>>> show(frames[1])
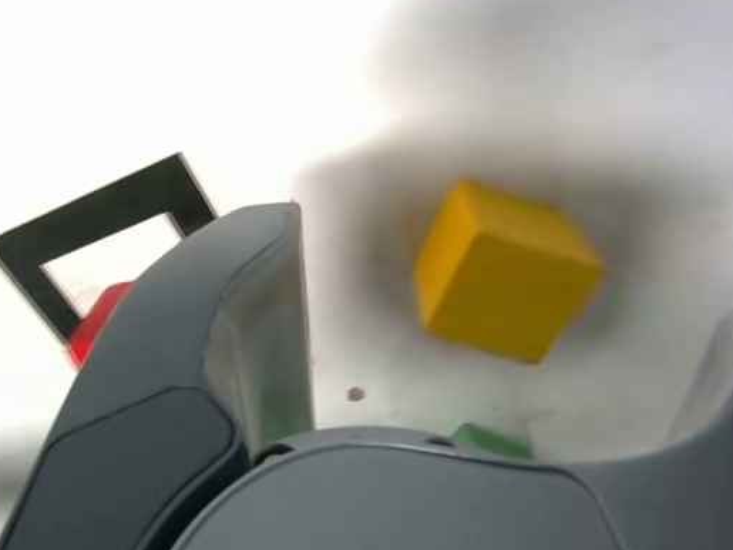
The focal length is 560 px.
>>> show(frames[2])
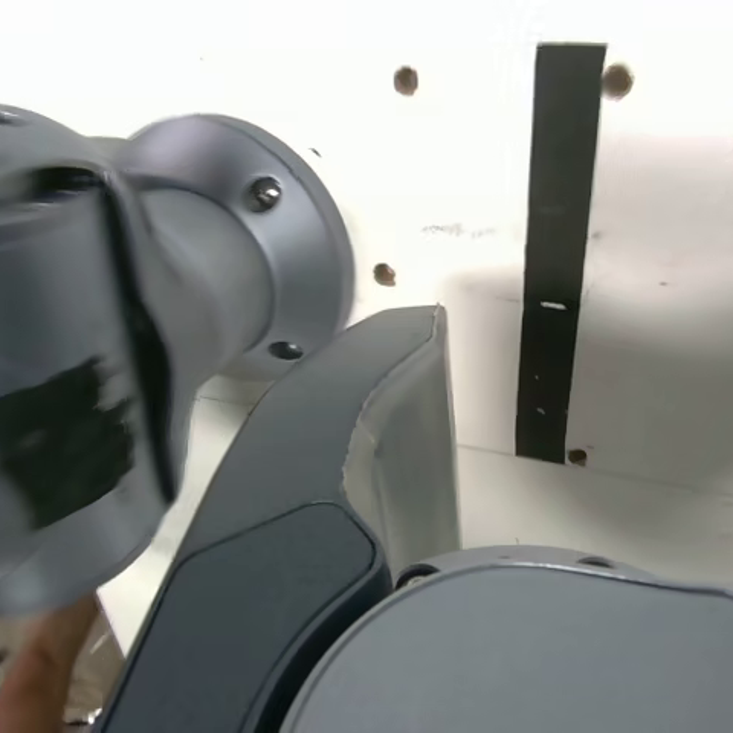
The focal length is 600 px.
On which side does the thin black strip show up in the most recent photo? right
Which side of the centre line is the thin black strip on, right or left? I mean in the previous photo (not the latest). left
